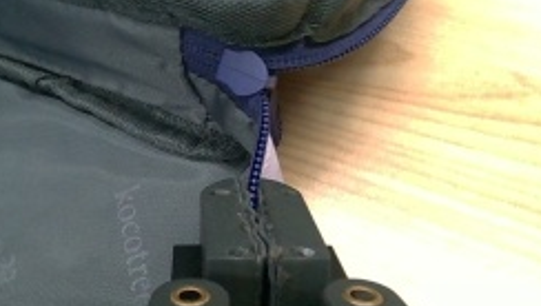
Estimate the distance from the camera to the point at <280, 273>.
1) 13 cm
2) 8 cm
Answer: 2
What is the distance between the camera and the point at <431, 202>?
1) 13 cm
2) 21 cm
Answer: 1
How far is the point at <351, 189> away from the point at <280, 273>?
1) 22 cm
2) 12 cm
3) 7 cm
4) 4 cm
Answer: 3
